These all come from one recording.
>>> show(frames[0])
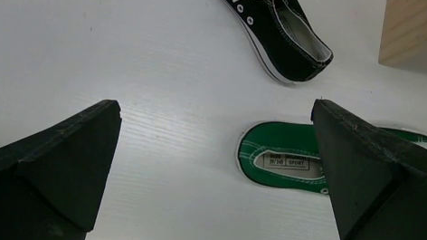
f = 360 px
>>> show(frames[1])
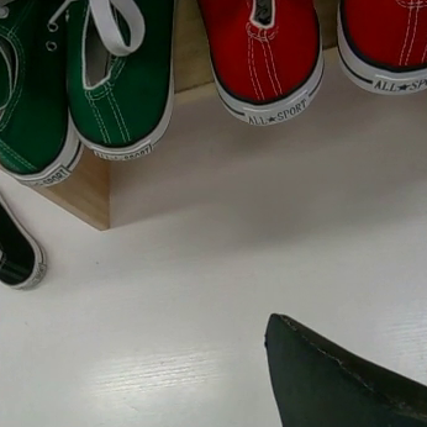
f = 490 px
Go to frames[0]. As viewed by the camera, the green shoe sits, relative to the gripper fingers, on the right.
